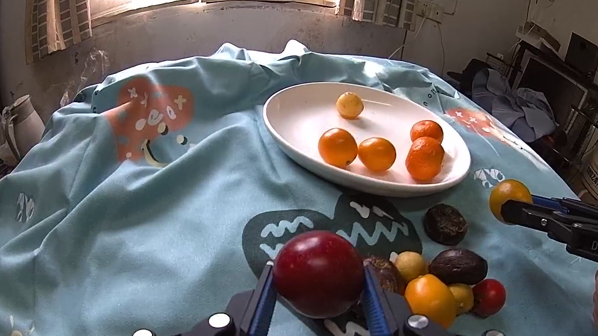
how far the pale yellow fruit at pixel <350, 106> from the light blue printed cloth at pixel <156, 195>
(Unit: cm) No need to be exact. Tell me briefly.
Just about 26 cm.
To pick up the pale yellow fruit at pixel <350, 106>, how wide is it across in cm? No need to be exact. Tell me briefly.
Somewhere near 4 cm.
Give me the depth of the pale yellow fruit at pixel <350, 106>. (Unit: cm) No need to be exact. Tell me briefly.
Looks like 34 cm.
